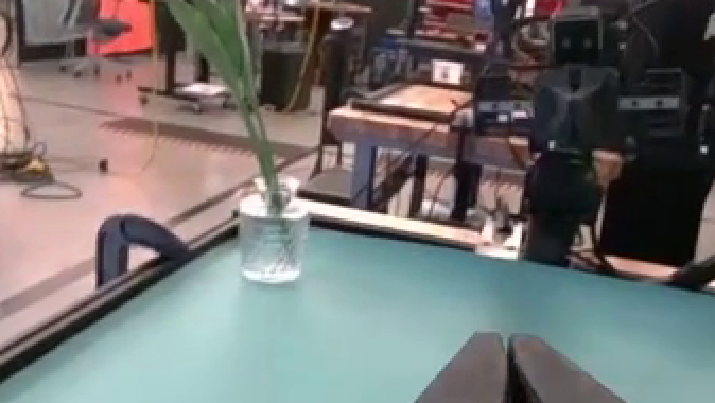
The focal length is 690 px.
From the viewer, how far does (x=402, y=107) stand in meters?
2.026

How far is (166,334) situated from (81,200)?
323.5 cm

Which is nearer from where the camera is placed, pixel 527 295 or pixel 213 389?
pixel 213 389

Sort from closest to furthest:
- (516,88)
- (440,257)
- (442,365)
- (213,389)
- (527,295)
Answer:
(213,389), (442,365), (516,88), (527,295), (440,257)

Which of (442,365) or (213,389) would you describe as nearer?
(213,389)

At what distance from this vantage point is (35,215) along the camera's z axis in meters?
3.331

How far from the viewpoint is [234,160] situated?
4.635 metres

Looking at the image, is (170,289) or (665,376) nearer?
(665,376)

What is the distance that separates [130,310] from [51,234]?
273.9 cm

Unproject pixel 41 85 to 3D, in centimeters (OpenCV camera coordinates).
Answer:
(-244.6, -89.1, 580.8)

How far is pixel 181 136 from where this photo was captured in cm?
509.3

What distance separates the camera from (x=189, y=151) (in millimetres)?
4740

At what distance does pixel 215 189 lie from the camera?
3.971 meters

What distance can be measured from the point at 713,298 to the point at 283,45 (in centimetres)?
517.6

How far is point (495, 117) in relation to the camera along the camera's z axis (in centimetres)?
62.2

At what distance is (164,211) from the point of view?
3534mm

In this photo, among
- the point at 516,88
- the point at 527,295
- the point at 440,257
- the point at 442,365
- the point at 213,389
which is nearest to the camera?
the point at 213,389

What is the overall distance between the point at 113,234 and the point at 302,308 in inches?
8.66

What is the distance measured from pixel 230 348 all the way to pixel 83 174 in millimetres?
3681

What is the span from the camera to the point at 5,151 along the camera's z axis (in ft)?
12.924

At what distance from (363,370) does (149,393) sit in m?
0.160

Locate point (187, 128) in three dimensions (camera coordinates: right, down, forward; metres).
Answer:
(-1.229, -0.529, 5.334)

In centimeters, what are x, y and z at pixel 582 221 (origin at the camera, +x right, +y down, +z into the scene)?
(25.1, 2.2, 74.3)
